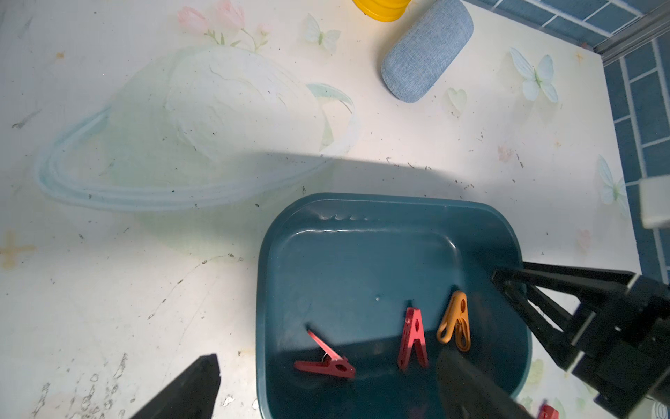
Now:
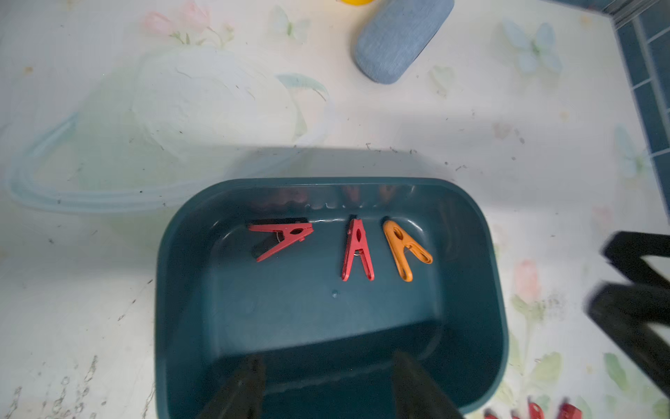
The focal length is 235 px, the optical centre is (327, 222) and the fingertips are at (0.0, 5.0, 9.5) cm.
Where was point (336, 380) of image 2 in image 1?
[377, 376]
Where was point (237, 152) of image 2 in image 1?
[267, 157]
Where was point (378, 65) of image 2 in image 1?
[404, 84]
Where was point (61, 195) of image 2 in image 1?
[93, 189]
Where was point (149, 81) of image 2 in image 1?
[183, 79]
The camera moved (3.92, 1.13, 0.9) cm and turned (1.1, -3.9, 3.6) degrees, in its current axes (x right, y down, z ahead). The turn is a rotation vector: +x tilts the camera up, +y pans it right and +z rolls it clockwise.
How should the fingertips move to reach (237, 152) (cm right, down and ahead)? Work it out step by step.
Same point in image 1: (267, 157)
Lens distortion: small
With the camera's turn undone = (267, 157) rotated by (-1.1, 3.9, -3.6) degrees = (280, 166)
Parallax in x = 280 - 237 = 43 px
Pixels from centre = 280 - 327 = -47 px
Depth = (focal length * move right - pixels from centre * move ahead) / parallax = (235 * 3.92 - (-47) * 0.9) / 43 = (921.2 - (-42.3)) / 43 = 963.5 / 43 = 22.4 cm
Right of the camera ~ -8.6 cm
Down from the camera ~ -6.3 cm
From the fingertips = (right, down, depth) - fingertips = (-8.6, -6.3, 22.4) - (0.0, 5.0, 9.5) = (-8.6, -11.3, 12.9) cm
Would the fingertips close on that exact spot? no
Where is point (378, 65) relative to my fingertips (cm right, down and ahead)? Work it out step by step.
Same point in image 1: (404, 84)
Lens distortion: small
With the camera's turn undone = (404, 84) rotated by (-1.1, 3.9, -3.6) degrees = (412, 82)
Parallax in x = 412 - 378 = 34 px
Pixels from centre = 412 - 327 = 85 px
Depth = (focal length * move right - pixels from centre * move ahead) / parallax = (235 * 3.92 - 85 * 0.9) / 34 = (921.2 - 76.5) / 34 = 844.7 / 34 = 24.8 cm
Right of the camera ~ 5.4 cm
Down from the camera ~ -15.6 cm
From the fingertips = (right, down, depth) - fingertips = (5.4, -15.6, 24.8) - (0.0, 5.0, 9.5) = (5.4, -20.6, 15.3) cm
Would the fingertips close on that exact spot? no
